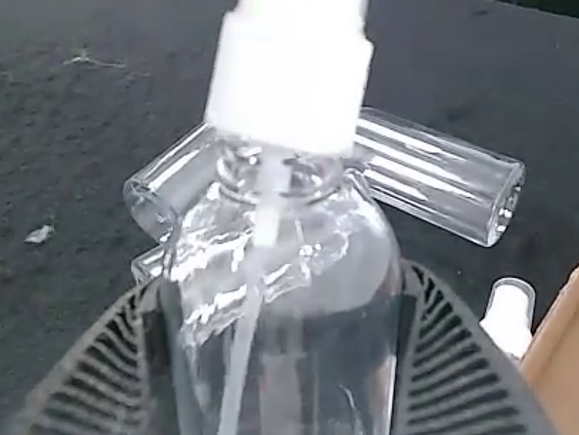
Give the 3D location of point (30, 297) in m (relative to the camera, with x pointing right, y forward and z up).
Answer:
(-0.112, 0.288, -0.034)

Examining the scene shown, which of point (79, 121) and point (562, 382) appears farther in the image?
point (79, 121)

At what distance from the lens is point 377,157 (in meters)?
0.309

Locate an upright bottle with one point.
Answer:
[293,251]

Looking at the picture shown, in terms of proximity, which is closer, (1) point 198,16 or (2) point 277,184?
(2) point 277,184

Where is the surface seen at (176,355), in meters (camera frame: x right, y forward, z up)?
(-0.019, 0.114, -0.024)

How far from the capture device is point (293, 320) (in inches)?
4.26

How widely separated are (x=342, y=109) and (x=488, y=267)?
20.2 cm

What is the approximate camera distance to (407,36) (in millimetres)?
410

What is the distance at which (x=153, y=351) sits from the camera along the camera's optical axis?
10.8 centimetres

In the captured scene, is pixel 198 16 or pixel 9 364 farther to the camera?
pixel 198 16

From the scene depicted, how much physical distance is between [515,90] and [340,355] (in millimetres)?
290

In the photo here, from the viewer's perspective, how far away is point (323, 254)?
4.22 inches

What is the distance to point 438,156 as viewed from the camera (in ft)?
0.974

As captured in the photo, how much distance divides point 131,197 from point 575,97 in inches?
9.58

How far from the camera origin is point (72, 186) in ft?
1.102

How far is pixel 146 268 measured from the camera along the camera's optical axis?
291 millimetres

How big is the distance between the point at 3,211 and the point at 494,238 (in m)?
0.238
